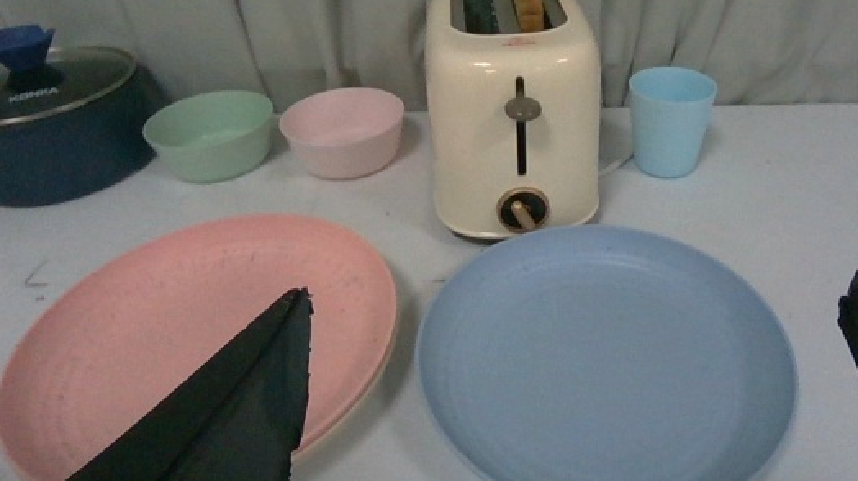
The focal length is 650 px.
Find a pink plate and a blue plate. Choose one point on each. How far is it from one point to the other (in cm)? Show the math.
Pink plate: at (154, 329), depth ≈ 44.2 cm
Blue plate: at (606, 370), depth ≈ 40.8 cm
Gap across the image ≈ 30.3 cm
Depth gap = 44.2 - 40.8 = 3.4 cm
Total distance = √(gap across the image² + depth gap²) = √(30.3² + 3.4²) = 30.5 cm
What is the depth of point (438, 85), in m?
0.47
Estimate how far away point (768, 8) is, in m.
0.65
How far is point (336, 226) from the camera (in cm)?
49.3
